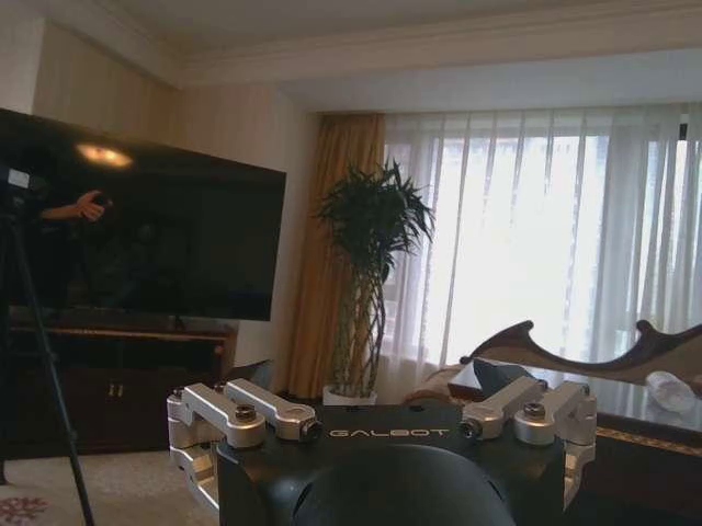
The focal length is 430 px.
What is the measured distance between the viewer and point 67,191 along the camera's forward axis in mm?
2122

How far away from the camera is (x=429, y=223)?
3.122 metres

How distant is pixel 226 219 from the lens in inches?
97.61

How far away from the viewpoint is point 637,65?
211.4 centimetres

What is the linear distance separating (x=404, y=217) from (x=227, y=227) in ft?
3.380

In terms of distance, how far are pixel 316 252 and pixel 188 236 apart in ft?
3.670

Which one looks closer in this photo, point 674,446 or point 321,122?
point 674,446

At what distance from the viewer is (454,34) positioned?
90.34 inches

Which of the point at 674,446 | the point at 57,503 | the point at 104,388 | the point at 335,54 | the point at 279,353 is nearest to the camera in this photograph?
the point at 674,446

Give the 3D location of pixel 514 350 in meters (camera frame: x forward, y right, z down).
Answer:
(2.338, 0.882, 0.453)

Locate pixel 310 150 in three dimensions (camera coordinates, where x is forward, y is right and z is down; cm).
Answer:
(333.6, -32.2, -90.1)

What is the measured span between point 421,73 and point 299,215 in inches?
53.14

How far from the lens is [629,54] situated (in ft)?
6.604

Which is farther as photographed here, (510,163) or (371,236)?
(510,163)

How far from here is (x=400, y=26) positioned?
2395mm

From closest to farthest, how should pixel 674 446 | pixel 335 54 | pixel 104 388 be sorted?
pixel 674 446 → pixel 104 388 → pixel 335 54

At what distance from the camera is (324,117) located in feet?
11.209

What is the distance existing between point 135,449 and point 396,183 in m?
2.011

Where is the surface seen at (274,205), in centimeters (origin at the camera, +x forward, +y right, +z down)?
(260.7, -47.0, -37.2)

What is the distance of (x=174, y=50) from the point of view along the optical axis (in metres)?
2.926

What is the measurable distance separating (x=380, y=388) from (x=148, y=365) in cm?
161.8

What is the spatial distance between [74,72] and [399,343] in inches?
105.94
